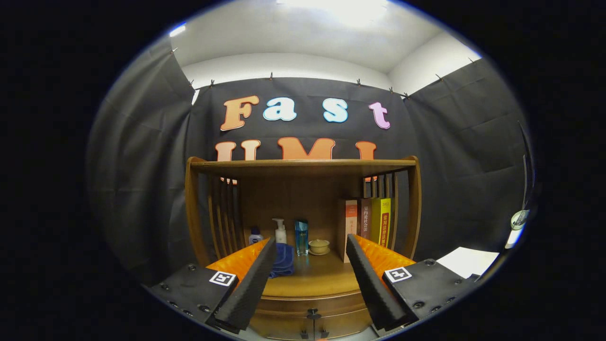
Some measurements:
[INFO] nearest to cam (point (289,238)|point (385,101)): point (289,238)
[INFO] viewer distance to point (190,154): 87.1 cm
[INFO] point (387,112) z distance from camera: 106.2 cm
